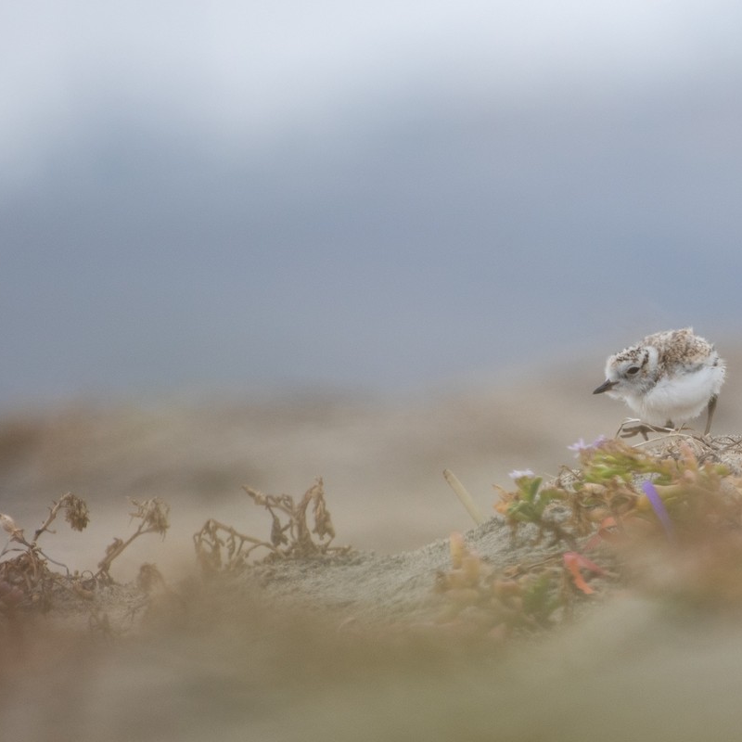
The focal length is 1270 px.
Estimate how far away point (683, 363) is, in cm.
54.0
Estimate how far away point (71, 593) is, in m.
0.342
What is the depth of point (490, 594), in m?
0.273
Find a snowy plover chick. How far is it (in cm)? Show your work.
Location: (666, 377)
Edge pixels: (593, 391), (722, 377)
Apparent size = √((722 - 593)² + (391 - 377)²) = 130 px
Physical size ≈ 5.6 cm
Depth = focal length × physical size / apparent size = 1270 × 5.6 / 130 = 54.7 cm
